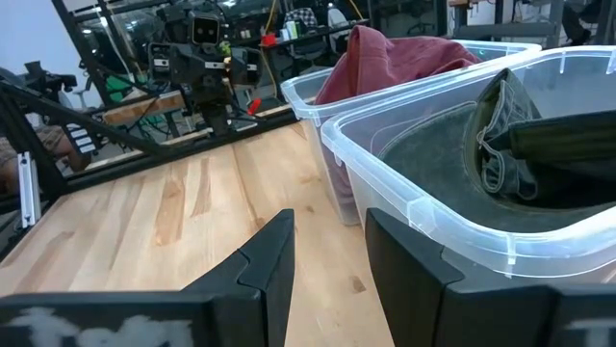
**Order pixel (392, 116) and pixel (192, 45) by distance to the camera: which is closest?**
Pixel (392, 116), I think.

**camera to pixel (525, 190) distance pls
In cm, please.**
Somewhere near 20.4 cm.

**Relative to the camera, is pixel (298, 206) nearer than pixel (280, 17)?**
yes

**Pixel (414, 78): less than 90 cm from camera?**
yes

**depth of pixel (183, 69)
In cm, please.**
I'd estimate 50.1 cm.

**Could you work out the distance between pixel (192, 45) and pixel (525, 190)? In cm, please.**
Best guess: 51.3 cm.

